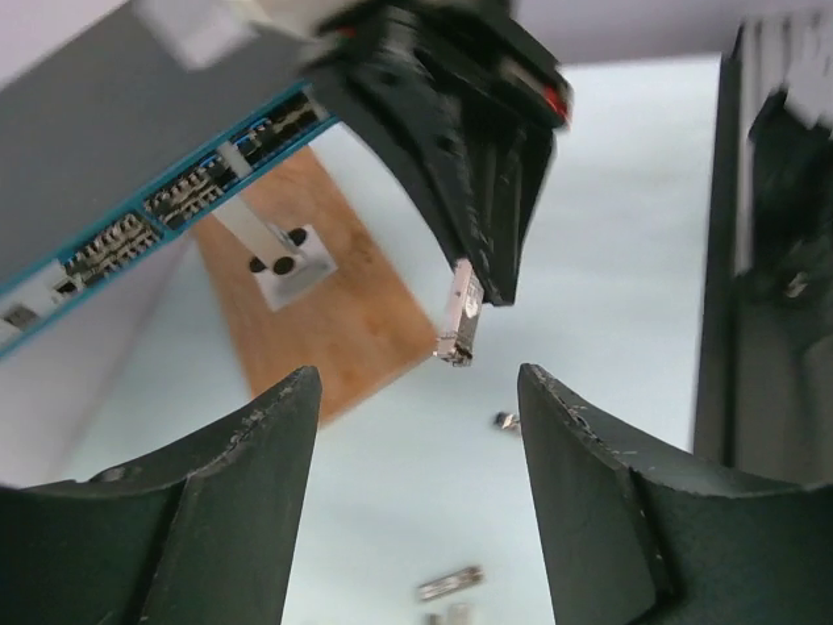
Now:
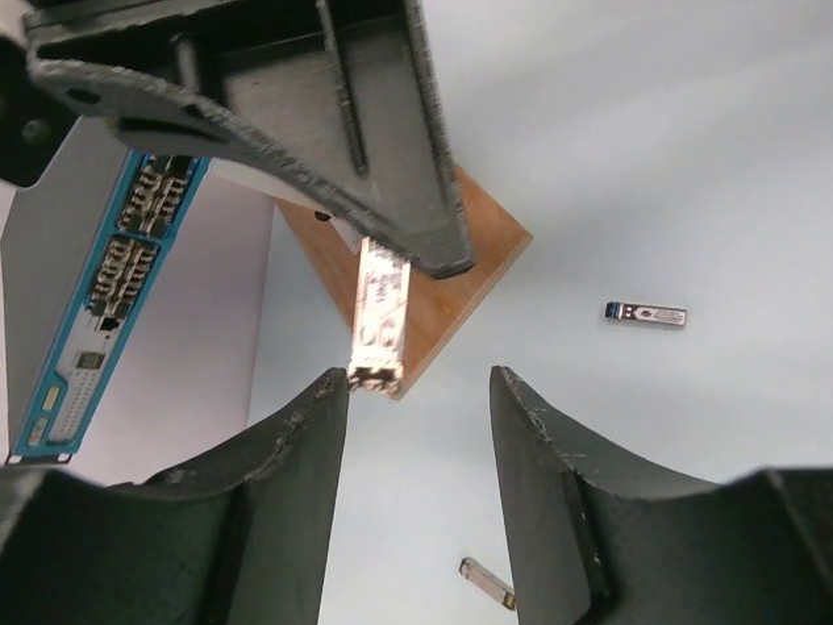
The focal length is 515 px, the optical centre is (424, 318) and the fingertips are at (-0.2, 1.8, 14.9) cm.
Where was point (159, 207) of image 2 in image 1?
[189, 204]
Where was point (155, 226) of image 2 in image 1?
[176, 218]
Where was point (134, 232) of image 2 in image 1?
[152, 216]
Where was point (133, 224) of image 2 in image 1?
[158, 208]
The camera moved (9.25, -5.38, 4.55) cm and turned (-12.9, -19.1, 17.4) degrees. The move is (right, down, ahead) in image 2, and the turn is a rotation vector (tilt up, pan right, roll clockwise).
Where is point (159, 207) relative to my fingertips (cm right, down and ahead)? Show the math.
Match in image 1: (189, 204)
Lens distortion: small
Corrected for the turn = (189, 204) rotated by (12.9, 19.1, -17.4) degrees = (327, 143)
Disparity in x = 327 - 159 = 168 px
Pixels from centre = 327 - 424 = -97 px
Depth = (focal length × move right - pixels from centre × move ahead) / disparity = (515 × 9.25 - (-97) × 4.55) / 168 = (4763.75 - (-441.35)) / 168 = 5205.1 / 168 = 31.0 cm
Right of the camera ≈ -16.1 cm
Down from the camera ≈ -6.8 cm
From the fingertips = (right, down, depth) - fingertips = (-16.1, -6.8, 31.0) - (-0.2, 1.8, 14.9) = (-15.9, -8.6, 16.1) cm
Between the fingers? no
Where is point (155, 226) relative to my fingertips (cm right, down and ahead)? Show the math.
Match in image 1: (176, 218)
Lens distortion: small
Corrected for the turn = (176, 218) rotated by (12.9, 19.1, -17.4) degrees = (321, 161)
Disparity in x = 321 - 155 = 166 px
Pixels from centre = 321 - 424 = -103 px
Depth = (focal length × move right - pixels from centre × move ahead) / disparity = (515 × 9.25 - (-103) × 4.55) / 166 = (4763.75 - (-468.65)) / 166 = 5232.4 / 166 = 31.5 cm
Right of the camera ≈ -16.6 cm
Down from the camera ≈ -5.7 cm
From the fingertips = (right, down, depth) - fingertips = (-16.6, -5.7, 31.5) - (-0.2, 1.8, 14.9) = (-16.4, -7.5, 16.6) cm
Between the fingers? no
